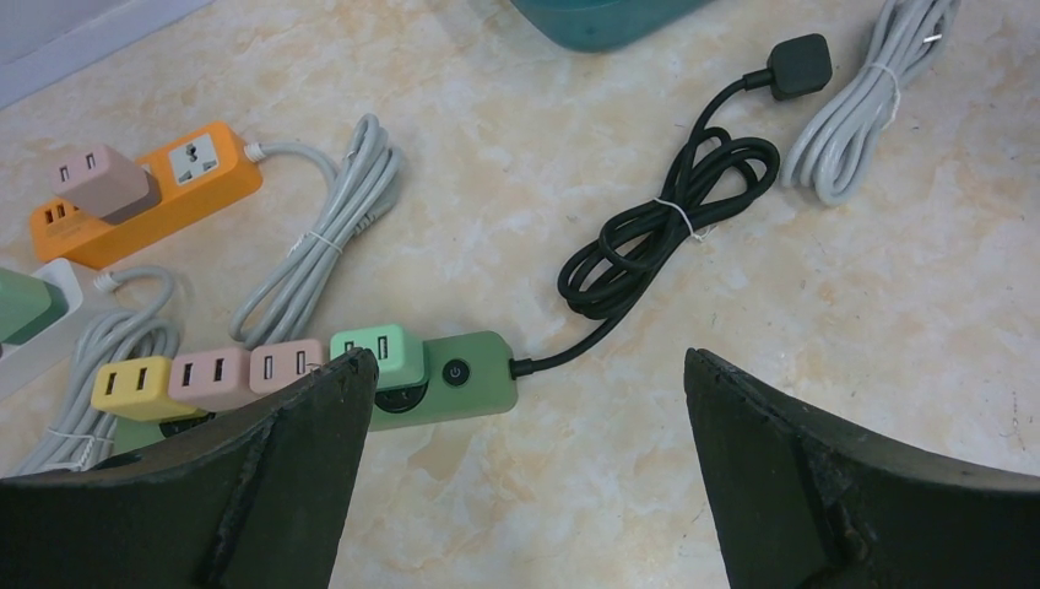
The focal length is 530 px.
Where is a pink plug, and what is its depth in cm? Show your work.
Pixel: (207, 373)
Edges: (170, 388), (248, 375)
Span in pixels = √((248 − 170)² + (388 − 375)²) = 79 px
Actual span ≈ 4.3 cm
Depth = focal length × actual span ÷ span in pixels = 530 × 4.3 ÷ 79 = 28.8 cm
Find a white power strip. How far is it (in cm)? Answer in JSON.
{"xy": [27, 361], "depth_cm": 36.1}
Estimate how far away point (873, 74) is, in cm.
35.0
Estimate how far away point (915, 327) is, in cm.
31.6
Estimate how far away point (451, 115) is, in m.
0.406
